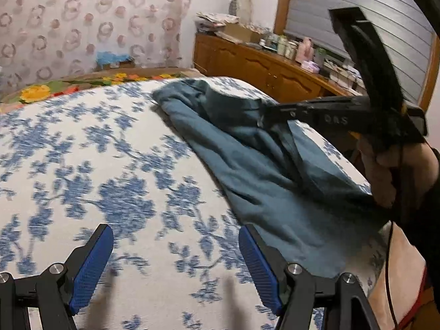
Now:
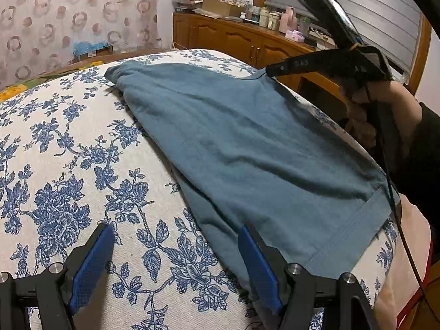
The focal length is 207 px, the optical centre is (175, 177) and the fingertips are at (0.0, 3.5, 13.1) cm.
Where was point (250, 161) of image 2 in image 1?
[275, 183]
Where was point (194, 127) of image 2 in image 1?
[234, 149]
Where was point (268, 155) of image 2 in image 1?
[289, 180]
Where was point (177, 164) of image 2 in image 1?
[220, 177]
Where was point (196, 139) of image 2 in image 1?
[236, 159]
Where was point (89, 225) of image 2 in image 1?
[154, 216]
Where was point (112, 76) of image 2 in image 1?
[160, 96]
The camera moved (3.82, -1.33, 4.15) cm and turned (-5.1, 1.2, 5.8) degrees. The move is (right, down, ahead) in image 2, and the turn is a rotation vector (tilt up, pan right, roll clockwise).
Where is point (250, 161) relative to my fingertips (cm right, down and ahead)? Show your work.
Match in image 1: (275, 183)
Lens distortion: too large to triangulate
Estimated depth ≈ 15.6 cm
Right of the camera ≈ 6.0 cm
Down from the camera ≈ -1.3 cm
Offset = (right, down, depth) - fingertips = (6.0, -1.3, 15.6) - (0.0, 3.5, 13.1) = (6.0, -4.8, 2.5) cm
Between the fingers? no
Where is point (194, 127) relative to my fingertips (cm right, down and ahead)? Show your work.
Match in image 1: (234, 149)
Lens distortion: small
With the camera's turn undone = (234, 149) rotated by (5.1, -1.2, -5.8) degrees = (226, 124)
Parallax in x = 226 - 194 = 32 px
Pixels from centre = 226 - 175 = 51 px
Depth = (focal length * move right - pixels from centre * move ahead) / parallax = (207 * 3.82 - 51 * 4.15) / 32 = (790.74 - 211.65) / 32 = 579.09 / 32 = 18.1 cm
Right of the camera = (x - centre x) * depth / focal length = (194 - 175) * 18.1 / 207 = 1.7 cm
Down from the camera = (y - centre y) * depth / focal length = (127 - 177) * 18.1 / 207 = -4.4 cm
Offset = (right, down, depth) - fingertips = (1.7, -4.4, 18.1) - (0.0, 3.5, 13.1) = (1.7, -7.9, 5.0) cm
Between the fingers? no
